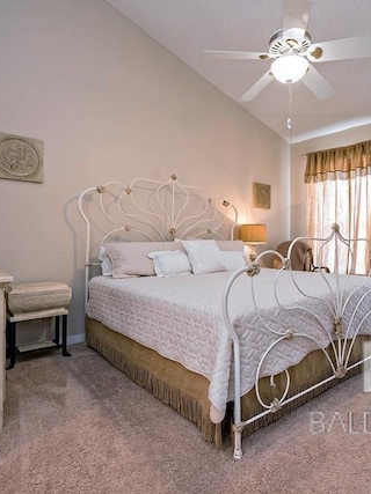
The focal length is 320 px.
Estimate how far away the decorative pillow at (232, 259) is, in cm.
348.0
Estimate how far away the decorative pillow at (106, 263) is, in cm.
304.3
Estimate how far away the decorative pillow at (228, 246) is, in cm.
385.4
